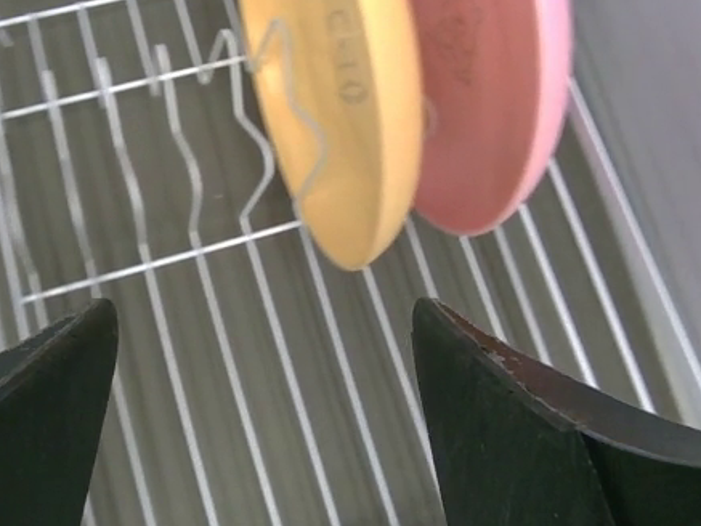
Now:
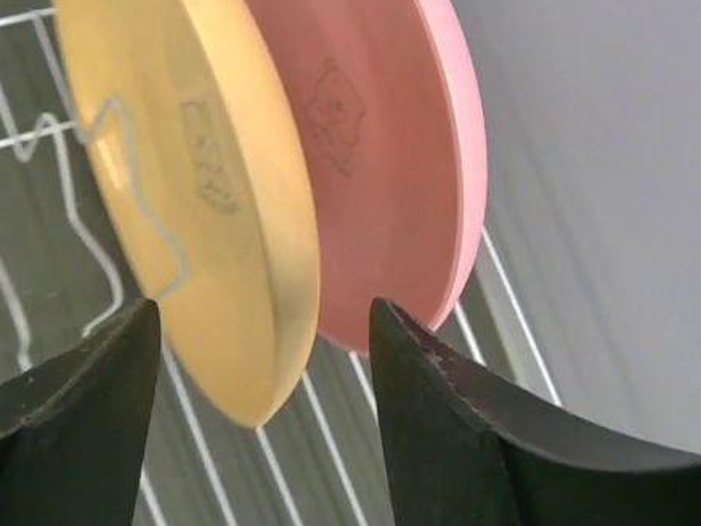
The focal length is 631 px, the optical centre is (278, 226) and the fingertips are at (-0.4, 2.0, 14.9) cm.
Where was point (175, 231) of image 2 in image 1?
[318, 127]
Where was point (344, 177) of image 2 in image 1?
[463, 84]
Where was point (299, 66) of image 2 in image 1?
out of view
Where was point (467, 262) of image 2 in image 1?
[546, 139]
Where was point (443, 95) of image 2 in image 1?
out of view
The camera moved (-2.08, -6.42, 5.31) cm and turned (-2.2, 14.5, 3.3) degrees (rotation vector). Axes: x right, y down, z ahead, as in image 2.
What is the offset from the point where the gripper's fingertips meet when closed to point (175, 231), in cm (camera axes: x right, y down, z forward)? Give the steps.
Match in image 1: (318, 127)
Lens distortion: small
Corrected for the turn = (318, 127) rotated by (2.2, -14.5, -3.3) degrees = (150, 102)
Parallax in y = 102 - 231 = -129 px
Pixels from centre = 102 - 226 = -124 px
Depth = (focal length × move down - pixels from centre × move ahead) / parallax = (631 × (-6.42) - (-124) × 5.31) / (-129) = (-4051.02 - (-658.44)) / (-129) = -3392.58 / (-129) = 26.3 cm
Right of the camera = (x - centre x) × depth / focal length = (175 - 278) × 26.3 / 631 = -4.3 cm
Down from the camera = (y - centre y) × depth / focal length = (231 - 226) × 26.3 / 631 = 0.2 cm
From the fingertips = (right, down, depth) - fingertips = (-4.3, 0.2, 26.3) - (-0.4, 2.0, 14.9) = (-3.9, -1.8, 11.4) cm
If I closed now, would that point be between the fingertips? no
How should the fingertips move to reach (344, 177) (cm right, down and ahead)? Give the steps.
Match in image 1: (463, 84)
Lens distortion: small
Corrected for the turn = (463, 84) rotated by (2.2, -14.5, -3.3) degrees = (290, 59)
Parallax in y = 59 - 177 = -118 px
Pixels from centre = 59 - 226 = -167 px
Depth = (focal length × move down - pixels from centre × move ahead) / parallax = (631 × (-6.42) - (-167) × 5.31) / (-118) = (-4051.02 - (-886.77)) / (-118) = -3164.25 / (-118) = 26.8 cm
Right of the camera = (x - centre x) × depth / focal length = (344 - 278) × 26.8 / 631 = 2.8 cm
Down from the camera = (y - centre y) × depth / focal length = (177 - 226) × 26.8 / 631 = -2.1 cm
From the fingertips = (right, down, depth) - fingertips = (2.8, -2.1, 26.8) - (-0.4, 2.0, 14.9) = (3.2, -4.1, 11.9) cm
If I closed now, would that point be between the fingertips? no
